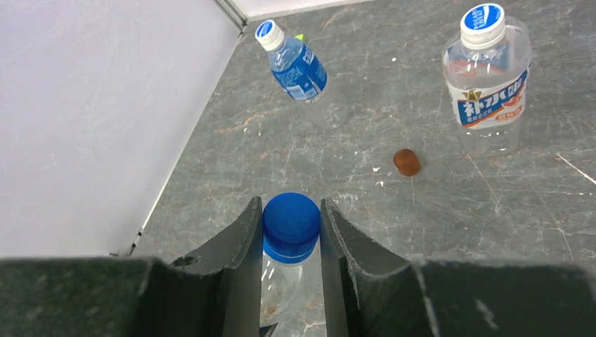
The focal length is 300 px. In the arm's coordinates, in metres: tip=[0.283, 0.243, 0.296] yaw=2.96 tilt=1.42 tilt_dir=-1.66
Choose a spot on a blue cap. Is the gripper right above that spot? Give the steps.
Blue cap: at (290, 213)
Where the gripper would land: (293, 203)
Error right in the image ≈ 0.006 m
Error up in the image ≈ -0.009 m
Image right, in the arm's axes = (cos(yaw), sin(yaw)) = (cos(2.96), sin(2.96)) = (-0.984, 0.181)
Image up, in the arm's axes = (-sin(yaw), cos(yaw)) = (-0.181, -0.984)
Move = error right · image right + error up · image up = 0.006 · (-0.984, 0.181) + (-0.009) · (-0.181, -0.984) = (-0.004, 0.010) m
Goal = tip + move = (0.283, 0.243) + (-0.004, 0.010) = (0.279, 0.253) m
Length of the move = √((-0.004)² + 0.010²) = 0.011 m
Lined up (within 0.02 m)? 0.011 < 0.02, so yes
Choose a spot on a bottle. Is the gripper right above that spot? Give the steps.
Bottle: at (487, 53)
Where the gripper would land: (293, 203)
Error right in the image ≈ 0.118 m
Error up in the image ≈ 0.146 m
Image right, in the arm's axes = (cos(yaw), sin(yaw)) = (cos(2.96), sin(2.96)) = (-0.984, 0.181)
Image up, in the arm's axes = (-sin(yaw), cos(yaw)) = (-0.181, -0.984)
Move = error right · image right + error up · image up = 0.118 · (-0.984, 0.181) + 0.146 · (-0.181, -0.984) = (-0.143, -0.122) m
Goal = tip + move = (0.283, 0.243) + (-0.143, -0.122) = (0.140, 0.121) m
Length of the move = √((-0.143)² + (-0.122)²) = 0.188 m
Lined up (within 0.02 m)? 0.188 ≥ 0.02, so no
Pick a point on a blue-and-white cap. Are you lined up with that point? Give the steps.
Blue-and-white cap: at (483, 20)
Where the gripper would land: (293, 203)
Error right in the image ≈ 0.120 m
Error up in the image ≈ 0.157 m
Image right, in the arm's axes = (cos(yaw), sin(yaw)) = (cos(2.96), sin(2.96)) = (-0.984, 0.181)
Image up, in the arm's axes = (-sin(yaw), cos(yaw)) = (-0.181, -0.984)
Move = error right · image right + error up · image up = 0.120 · (-0.984, 0.181) + 0.157 · (-0.181, -0.984) = (-0.146, -0.133) m
Goal = tip + move = (0.283, 0.243) + (-0.146, -0.133) = (0.137, 0.110) m
Length of the move = √((-0.146)² + (-0.133)²) = 0.197 m
Lined up (within 0.02 m)? 0.197 ≥ 0.02, so no
